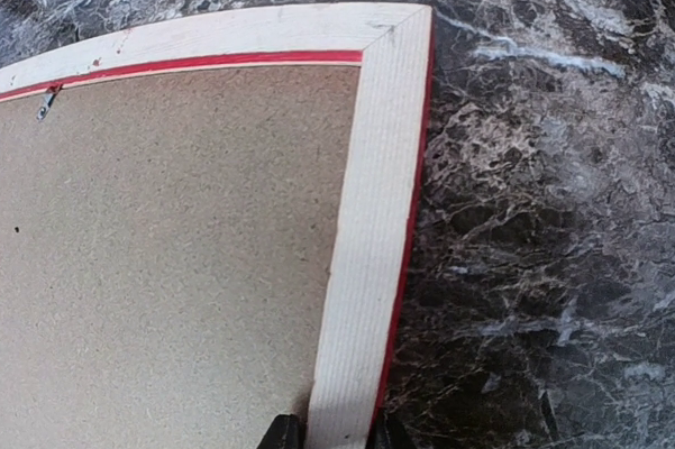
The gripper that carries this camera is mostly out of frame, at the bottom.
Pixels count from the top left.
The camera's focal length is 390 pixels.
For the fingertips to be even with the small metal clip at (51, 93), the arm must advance 0.082 m.
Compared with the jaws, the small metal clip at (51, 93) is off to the left.
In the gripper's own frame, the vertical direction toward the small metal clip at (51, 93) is up.
